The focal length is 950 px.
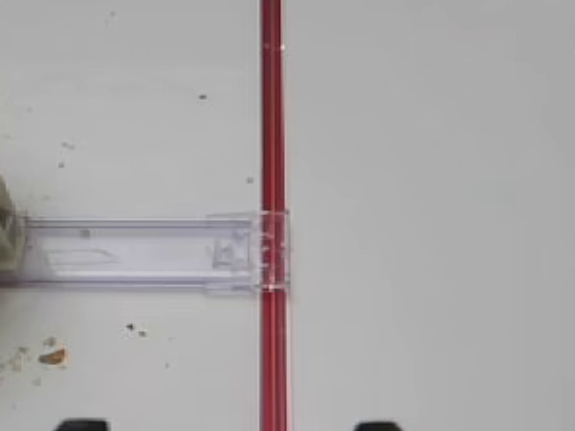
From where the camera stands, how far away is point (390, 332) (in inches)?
15.32

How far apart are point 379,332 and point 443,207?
2.84 inches

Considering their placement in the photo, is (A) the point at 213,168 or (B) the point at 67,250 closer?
(B) the point at 67,250

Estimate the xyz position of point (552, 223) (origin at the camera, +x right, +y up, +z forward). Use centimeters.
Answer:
(11.6, -0.4, 42.5)

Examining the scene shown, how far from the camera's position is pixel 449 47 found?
0.491 meters

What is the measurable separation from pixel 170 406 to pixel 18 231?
0.334ft

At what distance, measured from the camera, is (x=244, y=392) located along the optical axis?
0.371 meters

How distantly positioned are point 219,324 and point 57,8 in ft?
0.700

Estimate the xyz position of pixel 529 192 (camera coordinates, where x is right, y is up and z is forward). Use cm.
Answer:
(10.8, 1.0, 43.5)

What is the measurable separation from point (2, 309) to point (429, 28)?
259mm

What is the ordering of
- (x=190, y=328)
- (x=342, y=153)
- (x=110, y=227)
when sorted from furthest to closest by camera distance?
(x=342, y=153), (x=110, y=227), (x=190, y=328)

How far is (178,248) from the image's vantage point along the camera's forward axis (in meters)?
0.411

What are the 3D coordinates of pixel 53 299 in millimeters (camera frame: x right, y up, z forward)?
(-98, -35, 394)

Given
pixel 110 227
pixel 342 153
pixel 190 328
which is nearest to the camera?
pixel 190 328

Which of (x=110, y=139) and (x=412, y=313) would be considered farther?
(x=110, y=139)

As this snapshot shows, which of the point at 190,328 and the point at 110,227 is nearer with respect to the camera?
the point at 190,328

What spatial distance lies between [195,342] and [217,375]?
0.057 feet

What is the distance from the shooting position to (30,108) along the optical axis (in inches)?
18.08

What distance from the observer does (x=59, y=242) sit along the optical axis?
41.1cm

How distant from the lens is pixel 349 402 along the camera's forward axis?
1.214 feet

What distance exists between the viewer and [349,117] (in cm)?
46.1

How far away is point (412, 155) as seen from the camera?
447 millimetres

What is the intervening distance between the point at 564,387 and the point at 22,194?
24.5cm
